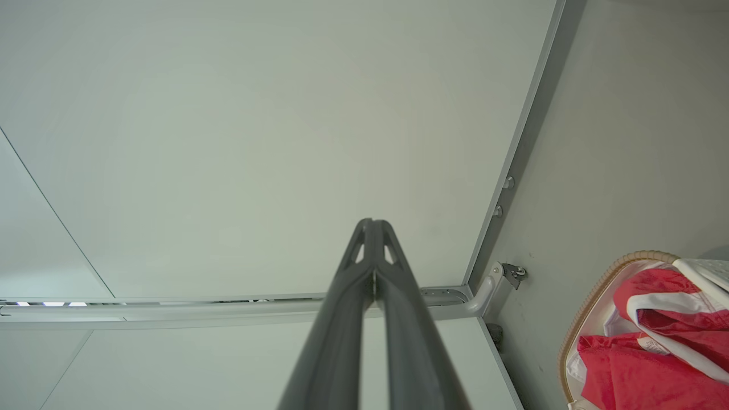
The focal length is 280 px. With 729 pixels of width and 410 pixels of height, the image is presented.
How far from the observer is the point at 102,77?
0.52 metres

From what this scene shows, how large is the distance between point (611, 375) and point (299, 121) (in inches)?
26.10

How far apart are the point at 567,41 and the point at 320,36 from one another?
52.5 cm

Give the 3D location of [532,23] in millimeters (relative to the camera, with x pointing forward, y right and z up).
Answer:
(537, 333, 358)

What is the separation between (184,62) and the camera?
0.53 meters

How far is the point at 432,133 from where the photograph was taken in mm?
652

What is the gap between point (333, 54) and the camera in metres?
0.55

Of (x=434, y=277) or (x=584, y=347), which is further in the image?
(x=434, y=277)

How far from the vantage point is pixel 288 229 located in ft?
2.53

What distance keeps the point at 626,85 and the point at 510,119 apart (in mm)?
216

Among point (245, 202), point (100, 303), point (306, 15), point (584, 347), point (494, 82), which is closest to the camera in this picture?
point (584, 347)

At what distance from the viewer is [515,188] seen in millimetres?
788

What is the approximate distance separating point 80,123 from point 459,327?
1.06m

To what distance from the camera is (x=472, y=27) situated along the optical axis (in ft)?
1.76

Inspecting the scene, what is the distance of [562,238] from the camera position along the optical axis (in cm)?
61.8

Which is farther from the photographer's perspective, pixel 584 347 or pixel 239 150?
pixel 239 150

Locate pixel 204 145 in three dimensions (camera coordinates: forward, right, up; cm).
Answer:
(61.8, -35.6, 13.1)

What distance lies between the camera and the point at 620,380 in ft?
1.06

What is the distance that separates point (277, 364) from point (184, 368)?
22.8 cm

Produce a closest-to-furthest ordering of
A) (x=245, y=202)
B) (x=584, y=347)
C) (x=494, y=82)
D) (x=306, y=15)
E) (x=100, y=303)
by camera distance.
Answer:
(x=584, y=347)
(x=306, y=15)
(x=494, y=82)
(x=245, y=202)
(x=100, y=303)

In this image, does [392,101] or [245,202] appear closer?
[392,101]

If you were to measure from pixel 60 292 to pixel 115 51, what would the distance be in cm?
76.2

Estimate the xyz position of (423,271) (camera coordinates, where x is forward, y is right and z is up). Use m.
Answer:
(0.914, 0.195, -0.220)
